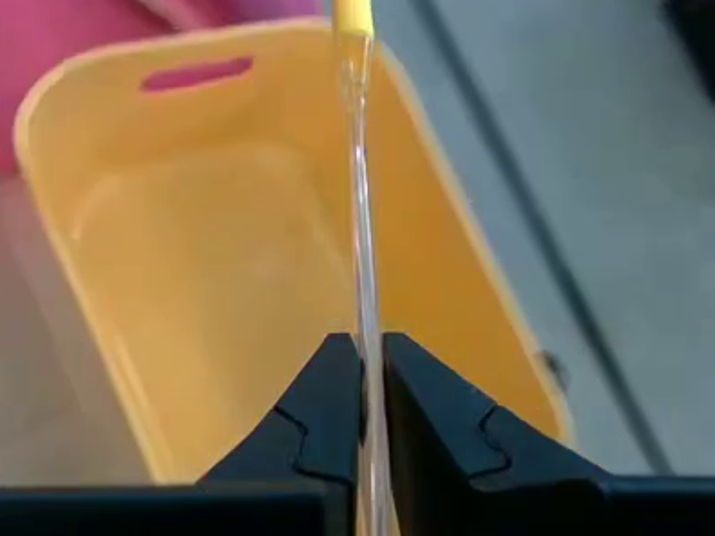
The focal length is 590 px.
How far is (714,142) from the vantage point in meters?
2.203

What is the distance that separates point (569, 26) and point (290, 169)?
1975 millimetres

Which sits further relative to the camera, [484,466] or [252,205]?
[252,205]

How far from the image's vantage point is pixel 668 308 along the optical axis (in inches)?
71.65

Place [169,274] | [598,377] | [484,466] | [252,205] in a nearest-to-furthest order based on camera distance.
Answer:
[484,466] → [169,274] → [252,205] → [598,377]

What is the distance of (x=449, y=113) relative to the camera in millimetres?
1591

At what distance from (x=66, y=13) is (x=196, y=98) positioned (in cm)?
9.1

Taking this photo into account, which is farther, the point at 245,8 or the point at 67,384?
the point at 245,8

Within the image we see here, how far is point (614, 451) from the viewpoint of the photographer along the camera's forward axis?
1.556 meters

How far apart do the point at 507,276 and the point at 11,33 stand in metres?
1.405

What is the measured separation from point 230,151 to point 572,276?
5.028ft

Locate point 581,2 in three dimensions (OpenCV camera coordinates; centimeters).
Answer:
(75.9, -90.1, 202.9)

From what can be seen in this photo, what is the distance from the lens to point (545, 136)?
1757mm

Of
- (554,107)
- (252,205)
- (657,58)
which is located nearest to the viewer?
(252,205)

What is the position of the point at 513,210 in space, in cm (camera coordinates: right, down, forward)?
(41.5, -15.4, 161.0)

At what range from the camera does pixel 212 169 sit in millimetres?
266

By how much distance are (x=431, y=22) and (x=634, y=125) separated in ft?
2.665

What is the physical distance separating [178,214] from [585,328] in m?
1.546

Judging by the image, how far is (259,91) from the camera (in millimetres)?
241

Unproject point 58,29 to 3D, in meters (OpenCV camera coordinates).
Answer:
(-0.134, -0.107, 0.254)

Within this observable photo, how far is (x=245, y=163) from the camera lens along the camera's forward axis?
27.3 cm

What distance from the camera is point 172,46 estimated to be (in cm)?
19.0

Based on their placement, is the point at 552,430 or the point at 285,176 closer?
the point at 552,430
